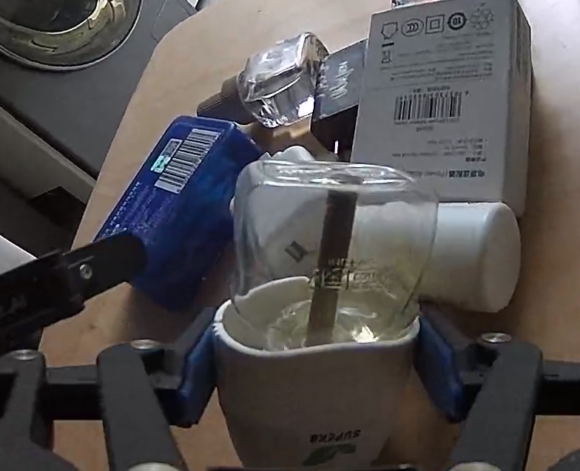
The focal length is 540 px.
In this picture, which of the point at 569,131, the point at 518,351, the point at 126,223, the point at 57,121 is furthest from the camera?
the point at 57,121

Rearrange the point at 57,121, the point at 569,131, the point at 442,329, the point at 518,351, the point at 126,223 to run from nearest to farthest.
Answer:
the point at 518,351 < the point at 442,329 < the point at 569,131 < the point at 126,223 < the point at 57,121

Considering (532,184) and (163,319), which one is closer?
(532,184)

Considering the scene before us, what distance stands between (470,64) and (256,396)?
12.2cm

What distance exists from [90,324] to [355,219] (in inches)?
8.77

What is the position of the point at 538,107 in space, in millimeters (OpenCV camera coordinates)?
(92, -46, 185)

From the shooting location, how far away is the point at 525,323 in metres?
0.15

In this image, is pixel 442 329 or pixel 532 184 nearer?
pixel 442 329

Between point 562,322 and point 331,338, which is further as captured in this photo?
point 562,322

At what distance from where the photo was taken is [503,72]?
6.22 inches

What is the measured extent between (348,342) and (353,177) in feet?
0.11

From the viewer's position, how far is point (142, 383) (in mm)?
85

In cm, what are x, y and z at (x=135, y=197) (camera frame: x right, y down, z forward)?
(-7.5, -1.8, 26.1)

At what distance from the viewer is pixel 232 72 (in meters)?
0.34

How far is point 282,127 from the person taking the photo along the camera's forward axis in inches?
10.36

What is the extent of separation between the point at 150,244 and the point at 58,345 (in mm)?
120

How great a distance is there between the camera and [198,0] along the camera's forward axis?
1.49 meters

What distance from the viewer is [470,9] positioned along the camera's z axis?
16.9 cm

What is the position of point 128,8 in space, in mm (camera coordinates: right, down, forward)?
(-357, -485, 1092)

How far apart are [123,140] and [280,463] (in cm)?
31.5

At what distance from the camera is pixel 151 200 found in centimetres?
25.1

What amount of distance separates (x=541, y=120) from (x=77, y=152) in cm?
100.1

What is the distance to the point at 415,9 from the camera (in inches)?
7.17
